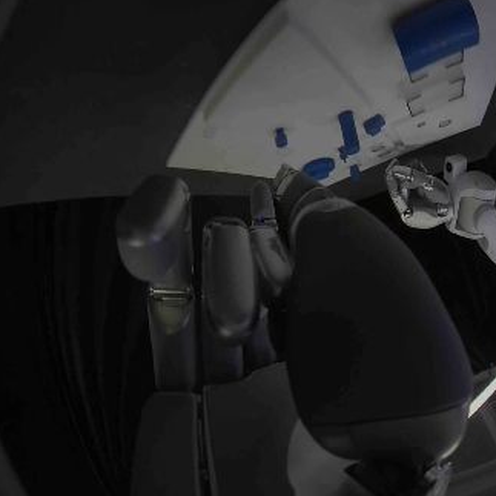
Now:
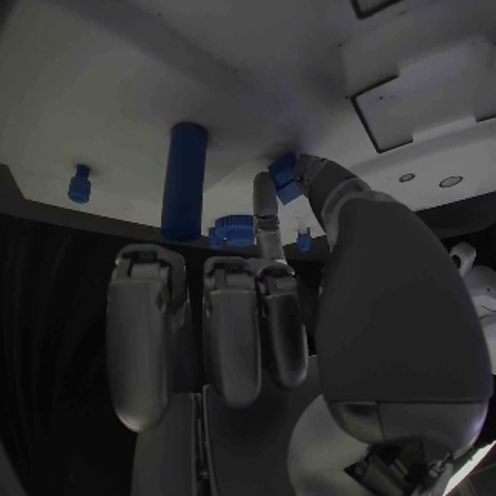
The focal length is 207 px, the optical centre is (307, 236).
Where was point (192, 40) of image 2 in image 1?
[356, 81]
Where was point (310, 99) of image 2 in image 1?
[385, 97]
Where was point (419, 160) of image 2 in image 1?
[427, 115]
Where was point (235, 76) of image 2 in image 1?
[363, 91]
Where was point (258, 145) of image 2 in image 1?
[365, 116]
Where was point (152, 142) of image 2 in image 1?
[327, 116]
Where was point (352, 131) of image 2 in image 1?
[397, 106]
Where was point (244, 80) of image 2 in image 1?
[365, 93]
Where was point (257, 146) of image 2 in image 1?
[364, 117]
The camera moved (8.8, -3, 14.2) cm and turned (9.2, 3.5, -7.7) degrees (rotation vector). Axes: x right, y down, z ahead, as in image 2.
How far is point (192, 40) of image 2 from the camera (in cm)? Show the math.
Match in image 1: (356, 81)
Lens distortion: too large to triangulate
Depth ~ 5.2 cm
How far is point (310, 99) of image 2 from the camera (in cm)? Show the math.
Match in image 1: (385, 97)
Lens distortion: too large to triangulate
Depth ~ 8.6 cm
